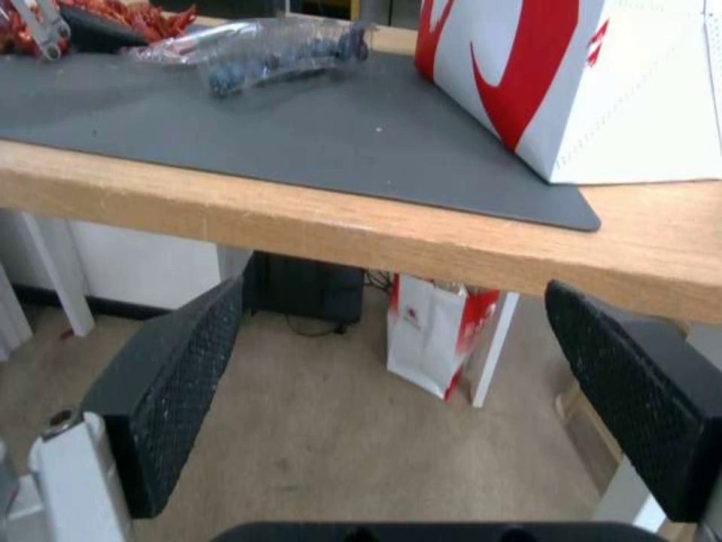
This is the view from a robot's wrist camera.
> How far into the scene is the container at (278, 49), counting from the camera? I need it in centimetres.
36.5 cm
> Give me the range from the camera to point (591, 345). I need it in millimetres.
96 mm
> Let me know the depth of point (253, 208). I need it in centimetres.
22.5 cm
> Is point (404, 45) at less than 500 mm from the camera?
No
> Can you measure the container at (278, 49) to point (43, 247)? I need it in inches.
43.4 in
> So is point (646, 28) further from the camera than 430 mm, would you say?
No
